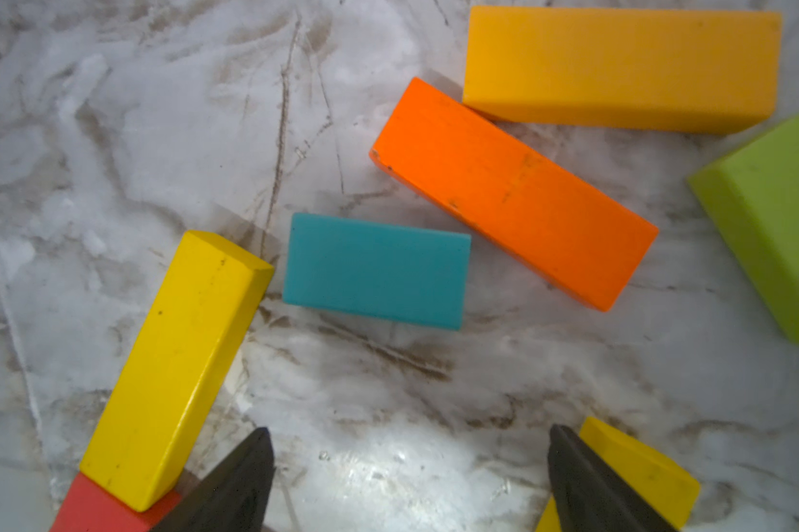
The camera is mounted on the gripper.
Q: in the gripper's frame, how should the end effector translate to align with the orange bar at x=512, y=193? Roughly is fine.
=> 3 centimetres to the right, then 6 centimetres up
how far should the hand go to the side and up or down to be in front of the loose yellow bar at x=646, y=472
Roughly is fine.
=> 7 centimetres to the right, then 1 centimetre down
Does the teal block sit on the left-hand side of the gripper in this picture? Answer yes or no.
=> yes
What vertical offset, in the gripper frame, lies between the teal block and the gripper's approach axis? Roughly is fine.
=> 4 centimetres up
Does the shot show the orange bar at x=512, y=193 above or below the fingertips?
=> above
